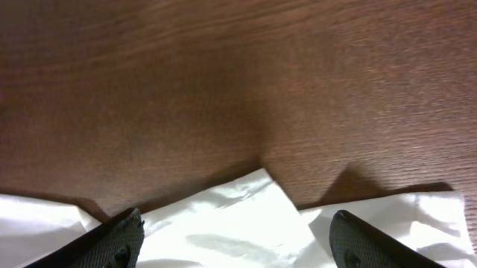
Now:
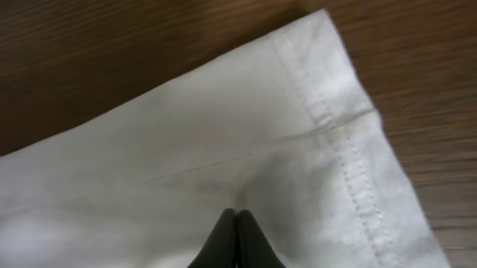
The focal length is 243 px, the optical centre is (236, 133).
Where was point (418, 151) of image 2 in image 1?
out of view
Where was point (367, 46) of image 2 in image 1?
out of view
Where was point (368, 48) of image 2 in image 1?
out of view
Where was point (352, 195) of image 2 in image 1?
out of view
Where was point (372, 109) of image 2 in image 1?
out of view
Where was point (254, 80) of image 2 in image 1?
out of view
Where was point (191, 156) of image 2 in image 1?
out of view
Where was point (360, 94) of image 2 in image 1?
out of view
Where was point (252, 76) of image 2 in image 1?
out of view
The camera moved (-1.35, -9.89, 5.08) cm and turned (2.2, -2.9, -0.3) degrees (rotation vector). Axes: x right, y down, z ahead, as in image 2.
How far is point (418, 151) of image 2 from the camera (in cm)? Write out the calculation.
In image 1: out of view, so can't triangulate
Depth by eye ≈ 8.4 cm
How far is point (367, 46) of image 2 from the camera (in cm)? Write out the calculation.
In image 1: out of view, so can't triangulate
Depth by eye ≈ 8.6 cm
